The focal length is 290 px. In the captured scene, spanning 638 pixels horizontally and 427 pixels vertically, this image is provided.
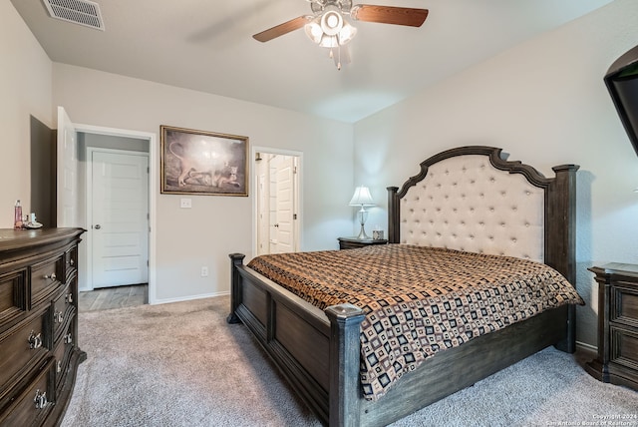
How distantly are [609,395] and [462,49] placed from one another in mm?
2763

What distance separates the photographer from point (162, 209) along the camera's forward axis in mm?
3408

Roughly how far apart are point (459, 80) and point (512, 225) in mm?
1657

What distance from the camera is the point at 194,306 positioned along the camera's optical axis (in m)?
3.26

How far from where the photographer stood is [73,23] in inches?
90.4

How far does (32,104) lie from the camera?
2422mm

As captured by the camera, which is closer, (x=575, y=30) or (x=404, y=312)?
(x=404, y=312)

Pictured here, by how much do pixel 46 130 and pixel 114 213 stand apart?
1.80m

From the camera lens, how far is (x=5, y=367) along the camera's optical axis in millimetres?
955

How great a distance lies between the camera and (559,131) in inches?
92.9

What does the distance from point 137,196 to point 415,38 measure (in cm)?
429

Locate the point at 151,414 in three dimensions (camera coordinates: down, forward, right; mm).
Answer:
(1045, 1499, -874)

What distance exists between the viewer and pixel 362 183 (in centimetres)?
454

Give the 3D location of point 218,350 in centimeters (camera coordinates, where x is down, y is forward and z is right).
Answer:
(105, 220, -77)

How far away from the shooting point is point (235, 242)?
3.84 metres

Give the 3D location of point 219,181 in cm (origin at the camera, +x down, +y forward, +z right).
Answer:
(-42, 372, -128)

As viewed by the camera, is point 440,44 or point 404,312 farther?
point 440,44

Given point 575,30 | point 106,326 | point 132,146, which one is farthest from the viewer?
point 132,146

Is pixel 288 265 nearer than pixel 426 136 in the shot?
Yes

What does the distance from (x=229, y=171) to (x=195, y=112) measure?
81 centimetres

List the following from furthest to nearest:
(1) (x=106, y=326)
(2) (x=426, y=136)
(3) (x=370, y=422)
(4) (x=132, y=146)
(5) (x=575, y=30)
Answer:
(4) (x=132, y=146)
(2) (x=426, y=136)
(1) (x=106, y=326)
(5) (x=575, y=30)
(3) (x=370, y=422)

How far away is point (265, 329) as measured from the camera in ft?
6.73

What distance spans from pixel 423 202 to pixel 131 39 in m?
3.27
